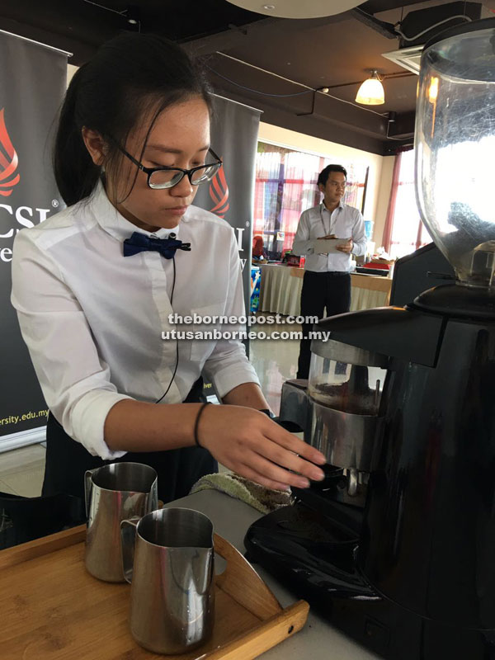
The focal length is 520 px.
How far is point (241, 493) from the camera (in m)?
0.839
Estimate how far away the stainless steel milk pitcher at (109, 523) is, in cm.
58.3
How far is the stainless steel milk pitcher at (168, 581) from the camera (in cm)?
48.1
